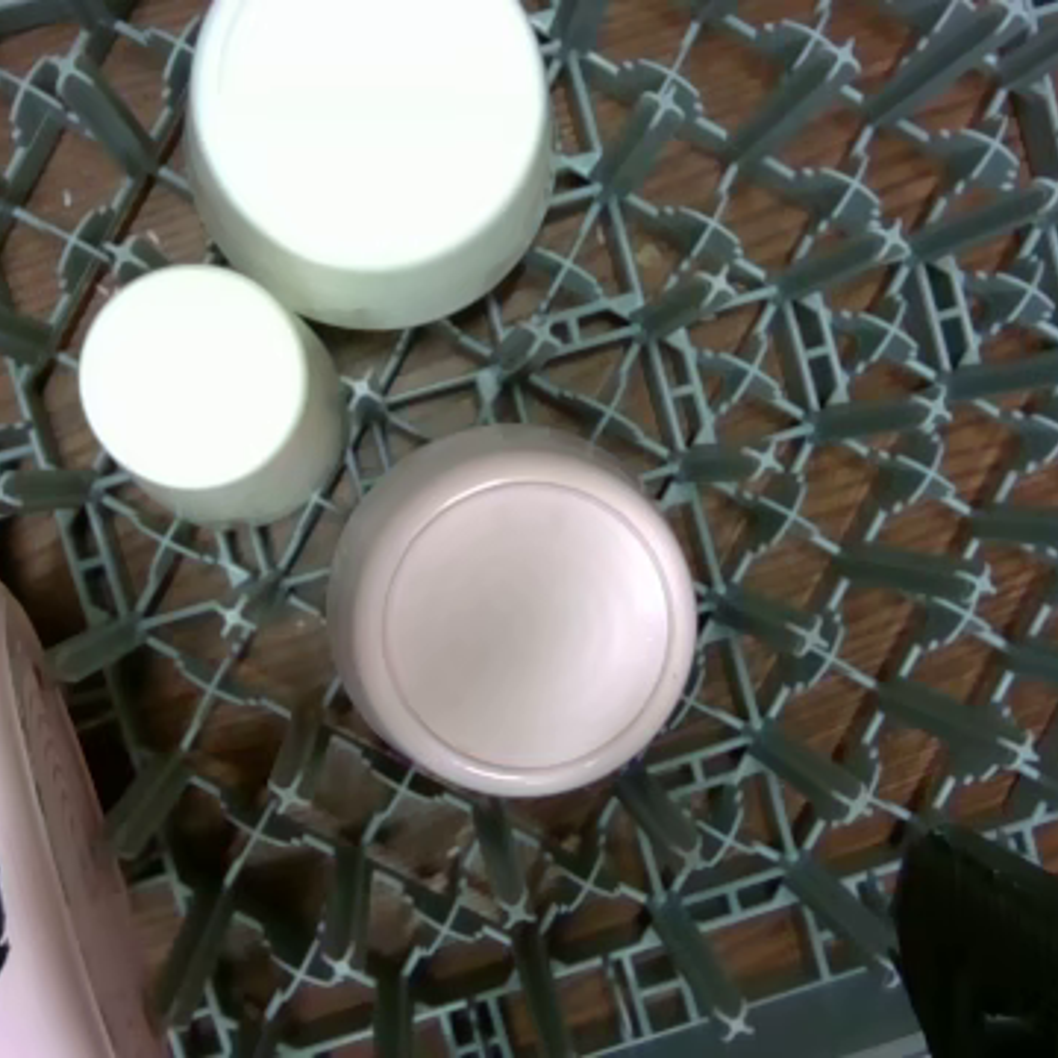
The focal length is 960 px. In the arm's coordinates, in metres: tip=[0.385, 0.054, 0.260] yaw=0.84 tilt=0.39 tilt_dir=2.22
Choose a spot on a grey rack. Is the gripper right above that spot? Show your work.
Grey rack: pixel (401, 915)
Going straight down, the gripper lands at: (400, 621)
Error right in the picture ~ 0.003 m
Error up in the picture ~ -0.123 m
Picture right, in the arm's axes = (cos(yaw), sin(yaw)) = (cos(0.84), sin(0.84)) = (0.667, 0.745)
Picture up, in the arm's axes = (-sin(yaw), cos(yaw)) = (-0.745, 0.667)
Move = error right * picture right + error up * picture up = 0.003 * (0.667, 0.745) + (-0.123) * (-0.745, 0.667) = (0.094, -0.080) m
Target = tip + move = (0.385, 0.054) + (0.094, -0.080) = (0.479, -0.026) m
Distance to move = sqrt(0.094**2 + (-0.080)**2) = 0.123 m
Lined up (within 0.02 m)? 0.123 >= 0.02, so no
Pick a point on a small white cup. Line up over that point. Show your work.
Small white cup: pixel (204, 365)
Going straight down, the gripper lands at: (400, 621)
Error right in the picture ~ -0.049 m
Error up in the picture ~ 0.067 m
Picture right, in the arm's axes = (cos(yaw), sin(yaw)) = (cos(0.84), sin(0.84)) = (0.667, 0.745)
Picture up, in the arm's axes = (-sin(yaw), cos(yaw)) = (-0.745, 0.667)
Move = error right * picture right + error up * picture up = -0.049 * (0.667, 0.745) + 0.067 * (-0.745, 0.667) = (-0.083, 0.008) m
Target = tip + move = (0.385, 0.054) + (-0.083, 0.008) = (0.302, 0.062) m
Distance to move = sqrt((-0.083)**2 + 0.008**2) = 0.083 m
Lined up before moving (within 0.02 m)? 0.083 >= 0.02, so no
